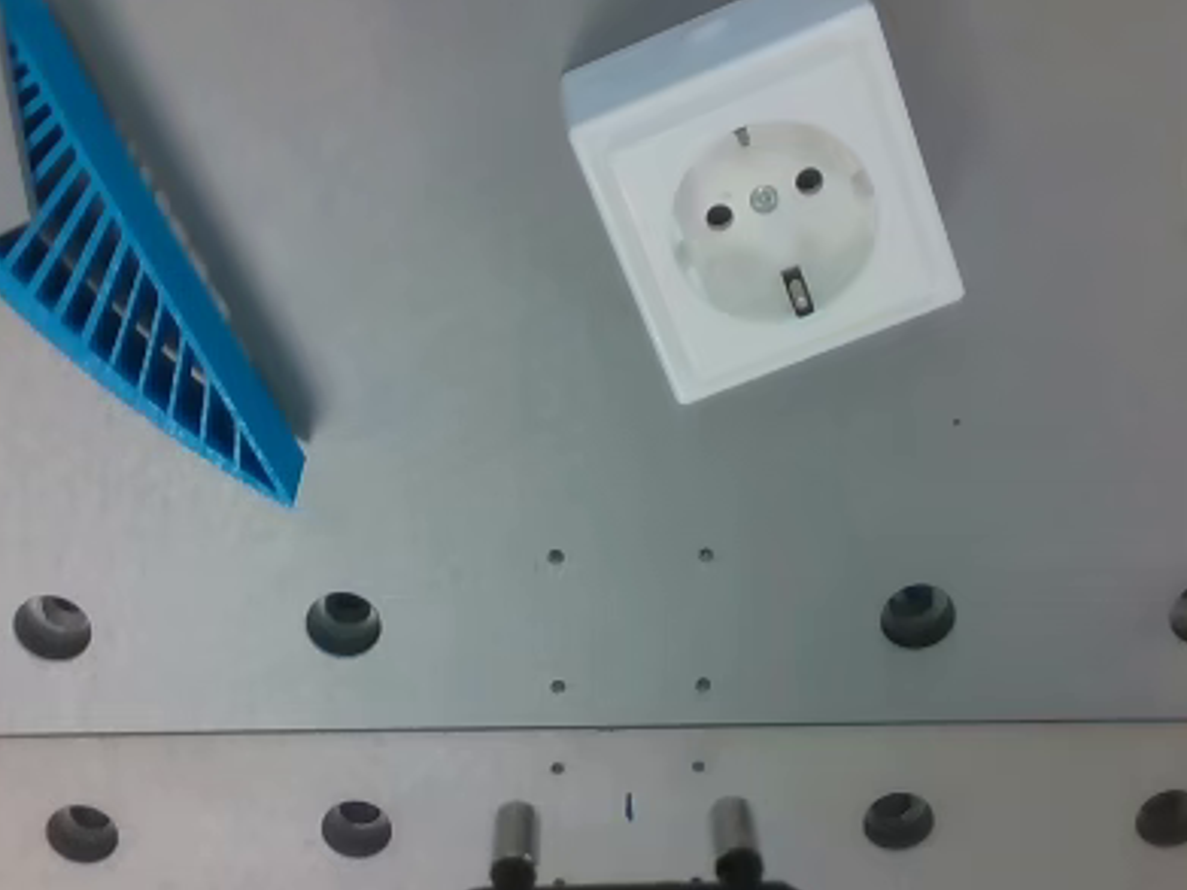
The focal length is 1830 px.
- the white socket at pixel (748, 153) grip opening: 2 inches
